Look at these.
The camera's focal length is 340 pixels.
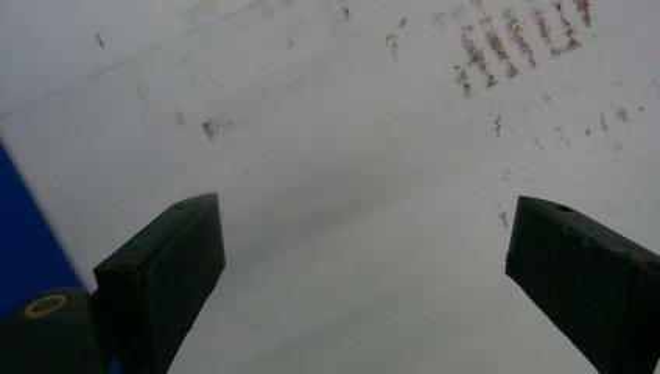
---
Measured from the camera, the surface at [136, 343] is 6.2 cm away.
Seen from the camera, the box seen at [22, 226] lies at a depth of 14.2 cm.
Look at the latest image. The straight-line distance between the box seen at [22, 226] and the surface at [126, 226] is 4.0 cm.
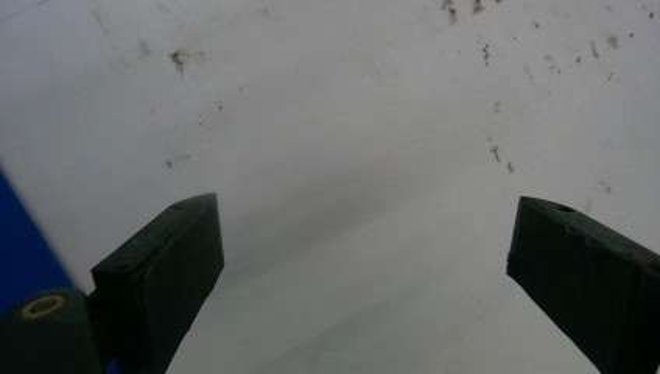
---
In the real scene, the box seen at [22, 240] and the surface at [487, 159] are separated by 20.0 cm, point to point.
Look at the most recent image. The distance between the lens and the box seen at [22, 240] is 13.4 cm.
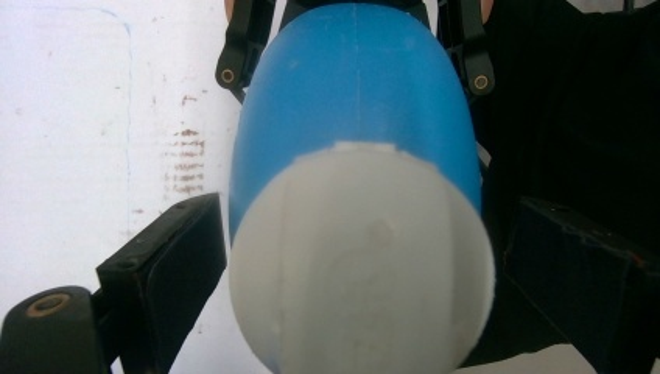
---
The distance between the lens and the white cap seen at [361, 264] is 4.1 cm.
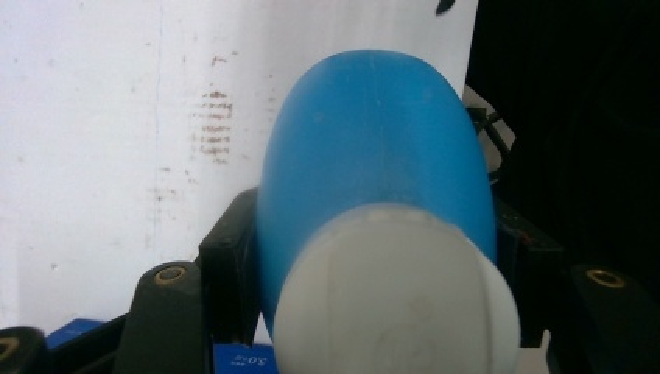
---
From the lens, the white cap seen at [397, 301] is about 4.6 cm away.
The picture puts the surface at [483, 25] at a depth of 44.5 cm.
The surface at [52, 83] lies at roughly 34.5 cm from the camera.
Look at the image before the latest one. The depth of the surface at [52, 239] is 34.6 cm.
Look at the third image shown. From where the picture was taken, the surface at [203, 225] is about 10.0 cm away.
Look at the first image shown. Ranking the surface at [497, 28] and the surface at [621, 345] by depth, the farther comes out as the surface at [497, 28].
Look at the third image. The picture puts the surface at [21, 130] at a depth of 34.0 cm.
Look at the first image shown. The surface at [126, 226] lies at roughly 15.1 cm from the camera.
